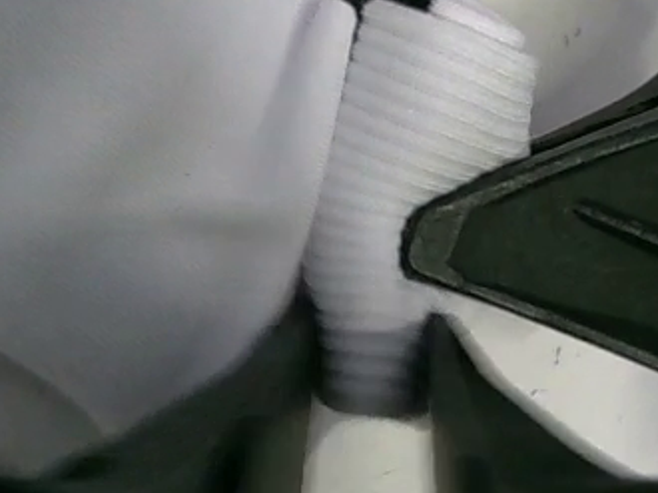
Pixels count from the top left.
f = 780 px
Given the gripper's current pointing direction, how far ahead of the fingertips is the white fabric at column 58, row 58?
0.8 cm along the approach axis.

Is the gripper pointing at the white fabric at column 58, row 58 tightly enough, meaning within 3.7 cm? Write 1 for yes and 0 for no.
0

